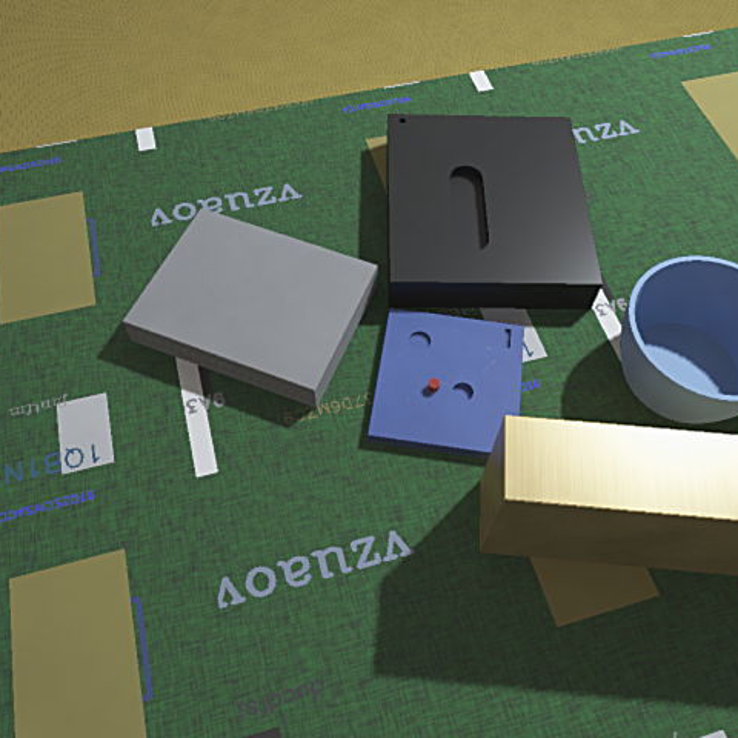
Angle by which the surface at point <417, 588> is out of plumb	90 degrees
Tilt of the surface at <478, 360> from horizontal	0 degrees
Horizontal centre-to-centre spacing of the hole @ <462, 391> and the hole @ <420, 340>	0.062 m
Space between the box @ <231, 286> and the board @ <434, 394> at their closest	0.023 m
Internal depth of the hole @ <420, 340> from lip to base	0.004 m
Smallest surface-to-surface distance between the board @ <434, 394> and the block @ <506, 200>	0.009 m
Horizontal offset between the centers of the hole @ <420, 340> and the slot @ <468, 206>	0.142 m
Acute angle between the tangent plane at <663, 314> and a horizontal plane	69 degrees
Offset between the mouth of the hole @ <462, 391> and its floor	0.006 m
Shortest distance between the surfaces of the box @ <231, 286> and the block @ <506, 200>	0.010 m
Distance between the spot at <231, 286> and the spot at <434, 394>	0.203 m
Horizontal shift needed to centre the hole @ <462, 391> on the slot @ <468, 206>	0.185 m
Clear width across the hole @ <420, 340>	0.019 m
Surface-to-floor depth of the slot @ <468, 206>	0.011 m
